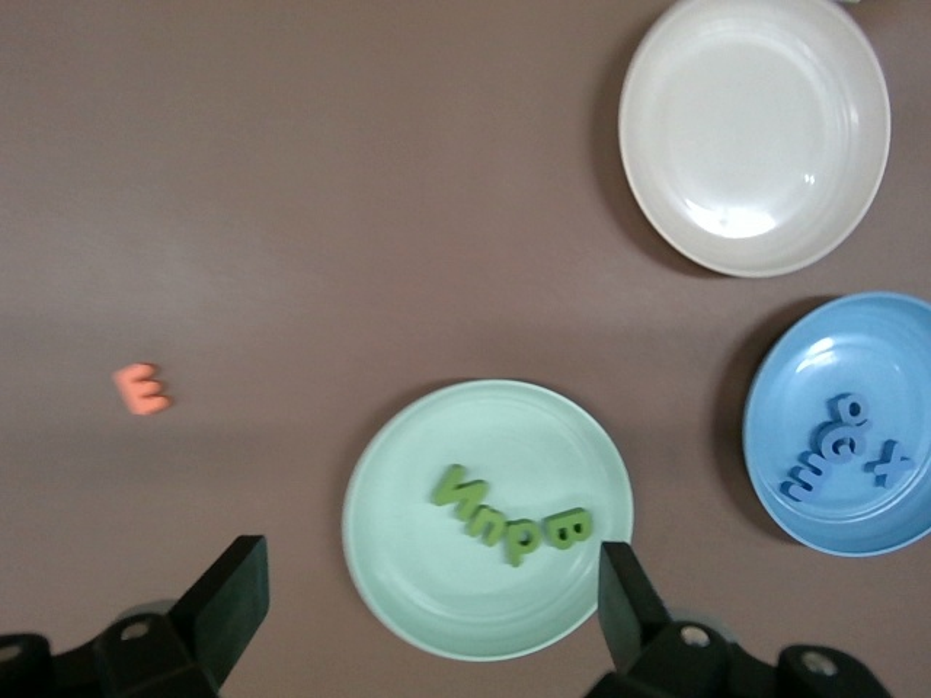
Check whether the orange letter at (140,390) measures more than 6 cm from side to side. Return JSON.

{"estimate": false}

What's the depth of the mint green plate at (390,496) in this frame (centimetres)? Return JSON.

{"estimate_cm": 39.2}

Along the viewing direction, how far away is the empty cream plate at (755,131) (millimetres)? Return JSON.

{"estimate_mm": 405}

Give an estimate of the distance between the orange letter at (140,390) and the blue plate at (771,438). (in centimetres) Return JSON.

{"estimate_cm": 44.8}

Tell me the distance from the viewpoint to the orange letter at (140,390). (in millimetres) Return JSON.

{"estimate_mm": 368}

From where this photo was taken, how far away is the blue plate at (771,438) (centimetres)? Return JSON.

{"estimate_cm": 42.1}

